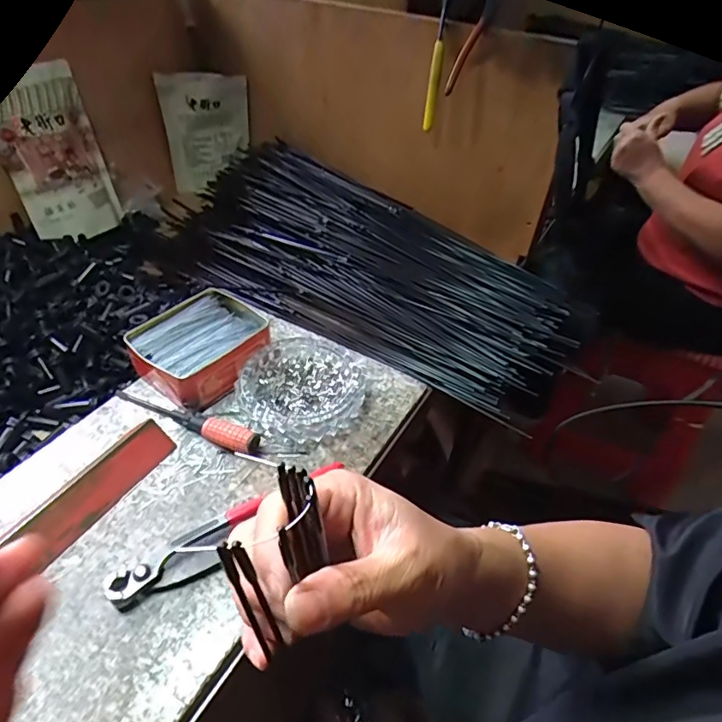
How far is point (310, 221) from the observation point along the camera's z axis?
74.9 cm

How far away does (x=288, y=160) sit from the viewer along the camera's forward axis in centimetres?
81.5

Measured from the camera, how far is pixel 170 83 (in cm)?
80.0

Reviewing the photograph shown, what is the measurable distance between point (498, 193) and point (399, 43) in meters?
0.30

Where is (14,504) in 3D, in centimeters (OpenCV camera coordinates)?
(-29.2, 12.1, 42.3)

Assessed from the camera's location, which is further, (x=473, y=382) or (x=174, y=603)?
(x=473, y=382)

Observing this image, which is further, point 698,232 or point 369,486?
point 698,232

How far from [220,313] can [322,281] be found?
0.16 metres

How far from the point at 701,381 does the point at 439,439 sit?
66.6 cm

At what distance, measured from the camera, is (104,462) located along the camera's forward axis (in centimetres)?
42.9

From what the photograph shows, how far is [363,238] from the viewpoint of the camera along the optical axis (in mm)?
715

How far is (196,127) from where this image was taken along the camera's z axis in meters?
0.86

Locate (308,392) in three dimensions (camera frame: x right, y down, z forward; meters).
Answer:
(-0.054, 0.032, 0.517)

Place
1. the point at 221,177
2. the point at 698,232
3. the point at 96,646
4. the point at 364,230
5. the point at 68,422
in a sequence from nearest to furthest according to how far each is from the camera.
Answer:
1. the point at 96,646
2. the point at 68,422
3. the point at 364,230
4. the point at 221,177
5. the point at 698,232

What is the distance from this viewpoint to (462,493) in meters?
1.27

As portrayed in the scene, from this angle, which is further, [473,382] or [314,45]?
[314,45]

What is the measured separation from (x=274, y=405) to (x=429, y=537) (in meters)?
0.30

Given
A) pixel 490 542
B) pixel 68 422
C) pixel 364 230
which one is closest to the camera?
pixel 490 542

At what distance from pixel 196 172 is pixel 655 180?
88.5 centimetres

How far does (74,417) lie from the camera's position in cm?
50.0

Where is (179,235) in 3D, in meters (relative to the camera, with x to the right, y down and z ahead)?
(-0.285, -0.196, 0.786)

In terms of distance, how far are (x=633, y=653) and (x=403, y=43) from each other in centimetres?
69.7

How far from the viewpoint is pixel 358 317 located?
0.63 meters
